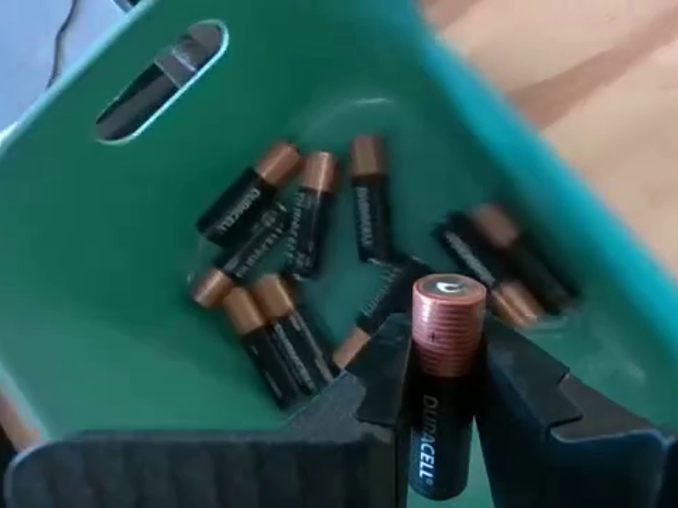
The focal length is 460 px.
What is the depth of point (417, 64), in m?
0.146
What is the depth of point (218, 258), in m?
0.180
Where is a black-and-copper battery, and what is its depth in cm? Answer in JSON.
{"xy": [239, 205], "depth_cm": 17.8}
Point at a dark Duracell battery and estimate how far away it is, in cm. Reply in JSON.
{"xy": [311, 213], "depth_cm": 17.5}
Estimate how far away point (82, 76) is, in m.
0.115
